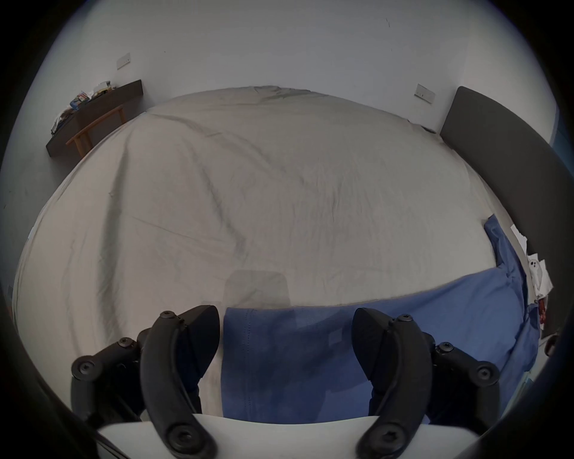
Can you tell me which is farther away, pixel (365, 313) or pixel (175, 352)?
Pixel (365, 313).
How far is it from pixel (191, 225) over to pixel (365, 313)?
16.7 centimetres.
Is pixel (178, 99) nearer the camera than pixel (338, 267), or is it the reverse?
Pixel (338, 267).
